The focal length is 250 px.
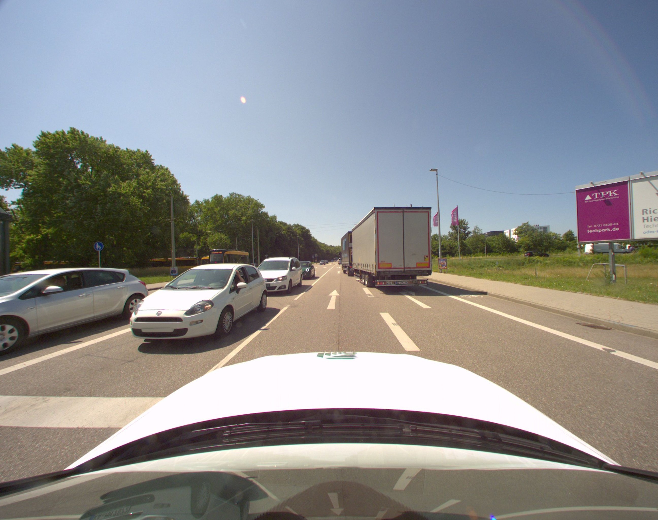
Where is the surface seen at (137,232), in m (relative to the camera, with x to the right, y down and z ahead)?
(-33.02, -4.36, 41.44)

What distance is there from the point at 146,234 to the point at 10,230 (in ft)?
78.6

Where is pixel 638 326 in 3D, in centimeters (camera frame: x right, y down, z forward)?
(632, 138, 510)

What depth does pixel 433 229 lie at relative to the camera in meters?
10.4

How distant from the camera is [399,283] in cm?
1077

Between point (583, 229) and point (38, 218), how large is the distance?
52655 millimetres

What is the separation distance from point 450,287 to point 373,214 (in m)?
5.55

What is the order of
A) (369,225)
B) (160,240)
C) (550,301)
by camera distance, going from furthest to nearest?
(160,240) → (369,225) → (550,301)

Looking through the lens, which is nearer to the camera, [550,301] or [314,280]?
[550,301]

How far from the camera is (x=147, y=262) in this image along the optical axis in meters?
43.2

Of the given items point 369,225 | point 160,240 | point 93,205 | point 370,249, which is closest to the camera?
point 370,249

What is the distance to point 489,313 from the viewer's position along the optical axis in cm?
683

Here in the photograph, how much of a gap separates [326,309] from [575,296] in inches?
331

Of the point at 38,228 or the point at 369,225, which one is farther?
the point at 38,228

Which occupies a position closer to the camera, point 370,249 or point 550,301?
point 550,301

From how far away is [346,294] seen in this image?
1064 centimetres

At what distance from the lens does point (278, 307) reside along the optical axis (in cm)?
815

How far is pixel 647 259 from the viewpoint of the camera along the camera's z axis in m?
43.3

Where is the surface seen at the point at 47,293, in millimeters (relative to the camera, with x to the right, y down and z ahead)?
(-5788, 699, 4973)

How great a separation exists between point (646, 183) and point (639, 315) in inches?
638

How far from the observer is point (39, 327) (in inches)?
189

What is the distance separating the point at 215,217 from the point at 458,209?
6719 centimetres

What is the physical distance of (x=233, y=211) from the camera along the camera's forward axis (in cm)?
6999
